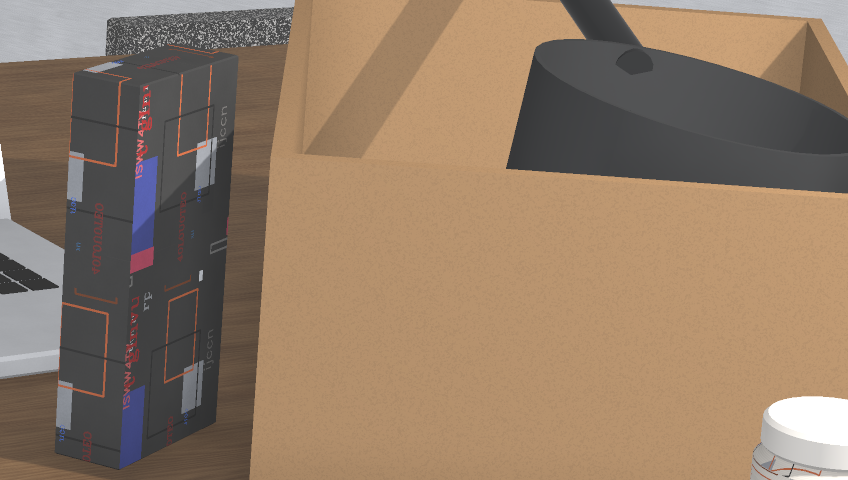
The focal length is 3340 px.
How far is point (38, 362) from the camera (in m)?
1.72
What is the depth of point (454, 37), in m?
1.90
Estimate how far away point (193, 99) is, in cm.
159.1
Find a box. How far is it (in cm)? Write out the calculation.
Position in the image: (144, 252)
Edge pixels: (131, 463), (156, 48)
Span in pixels = sqrt((156 - 131)^2 + (463 - 48)^2) = 416 px
True span ≈ 20.1 cm
Distance from the camera = focal length * true span / span in pixels = 3340 * 20.1 / 416 = 161.4 cm
